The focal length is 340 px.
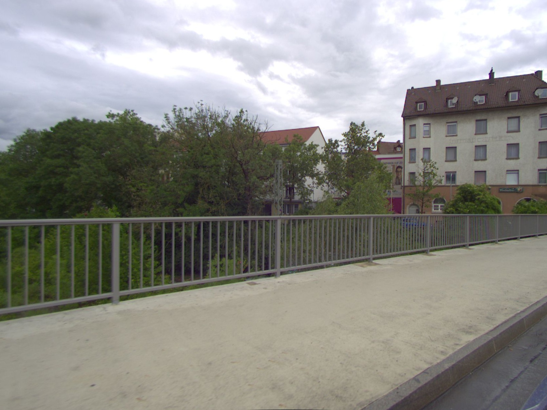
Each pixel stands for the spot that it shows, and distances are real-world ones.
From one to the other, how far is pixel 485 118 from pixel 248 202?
3126cm

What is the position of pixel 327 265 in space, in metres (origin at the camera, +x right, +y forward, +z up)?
(2.95, 18.51, -3.22)

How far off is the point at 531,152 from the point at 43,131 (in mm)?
68408

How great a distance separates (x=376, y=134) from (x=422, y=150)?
1174cm

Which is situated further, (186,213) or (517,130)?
(517,130)

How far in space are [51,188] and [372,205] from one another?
44744mm

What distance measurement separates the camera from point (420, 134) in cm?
4403

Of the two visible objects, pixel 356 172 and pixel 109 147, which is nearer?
pixel 356 172

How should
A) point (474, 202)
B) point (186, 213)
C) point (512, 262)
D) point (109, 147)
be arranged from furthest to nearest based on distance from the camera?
point (109, 147)
point (186, 213)
point (474, 202)
point (512, 262)

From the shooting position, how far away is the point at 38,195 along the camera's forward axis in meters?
44.7

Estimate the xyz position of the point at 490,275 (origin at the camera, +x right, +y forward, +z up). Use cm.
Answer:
(553, 839, -173)

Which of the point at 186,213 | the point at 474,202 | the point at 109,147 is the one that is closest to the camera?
the point at 474,202

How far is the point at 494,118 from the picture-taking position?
40.3m

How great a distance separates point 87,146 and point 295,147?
27841 mm

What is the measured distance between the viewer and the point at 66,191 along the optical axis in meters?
43.2

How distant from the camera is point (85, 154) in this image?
1577 inches

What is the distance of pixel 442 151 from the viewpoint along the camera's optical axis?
43.3 metres

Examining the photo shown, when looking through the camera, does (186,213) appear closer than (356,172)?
Yes

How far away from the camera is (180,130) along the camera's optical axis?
32.9 m

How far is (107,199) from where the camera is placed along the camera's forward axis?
4206cm

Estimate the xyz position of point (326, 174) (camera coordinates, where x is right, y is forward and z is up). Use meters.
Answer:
(5.74, 36.34, 3.16)

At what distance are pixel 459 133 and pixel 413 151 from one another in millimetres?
6106

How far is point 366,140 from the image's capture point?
3699cm
